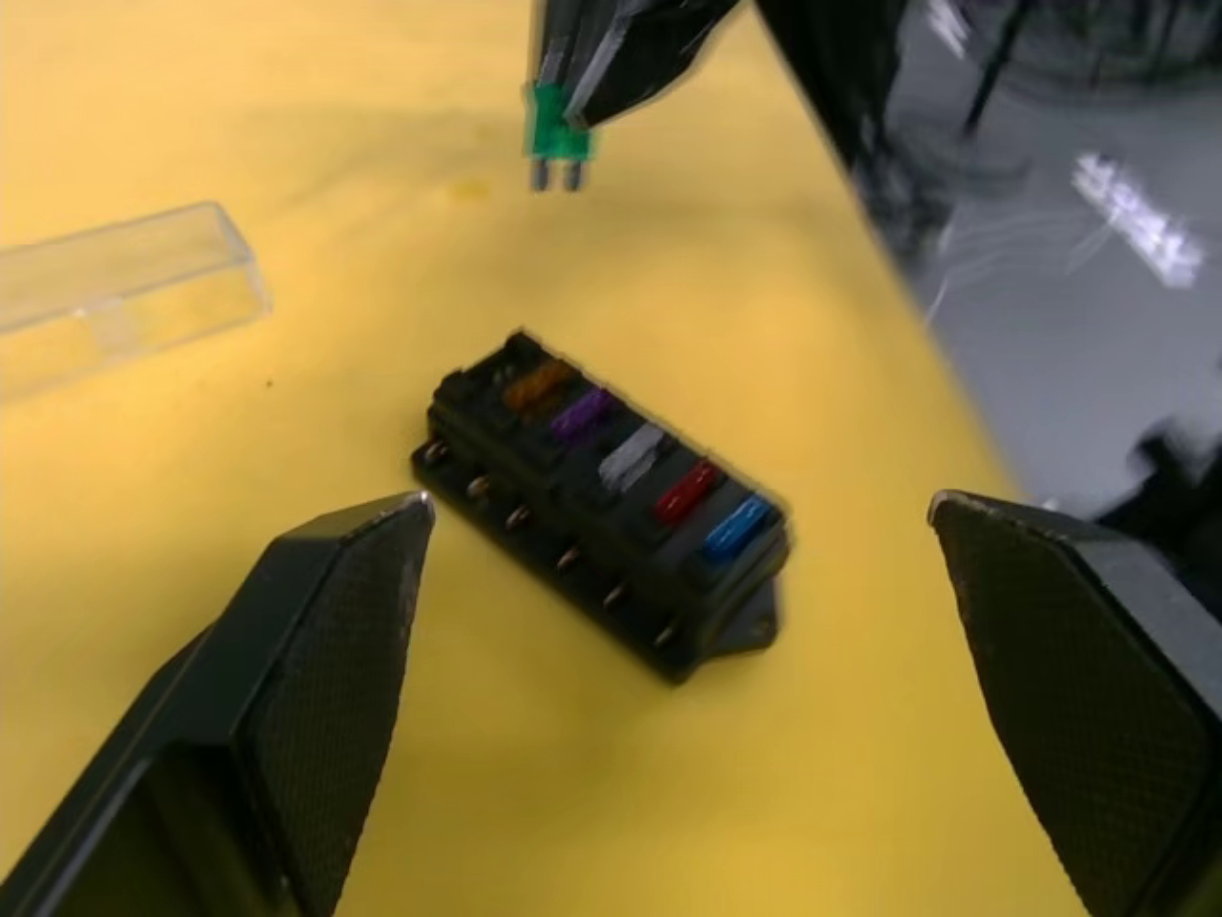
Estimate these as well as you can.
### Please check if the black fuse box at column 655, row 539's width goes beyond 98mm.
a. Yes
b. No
b

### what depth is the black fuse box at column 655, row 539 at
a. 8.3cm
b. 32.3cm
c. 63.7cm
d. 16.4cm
d

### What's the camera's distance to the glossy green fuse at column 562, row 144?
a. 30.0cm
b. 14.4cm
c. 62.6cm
b

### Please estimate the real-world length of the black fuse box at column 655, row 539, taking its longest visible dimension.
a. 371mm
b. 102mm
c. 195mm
b

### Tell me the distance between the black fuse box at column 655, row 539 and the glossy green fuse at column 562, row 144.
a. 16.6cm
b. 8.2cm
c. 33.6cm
b

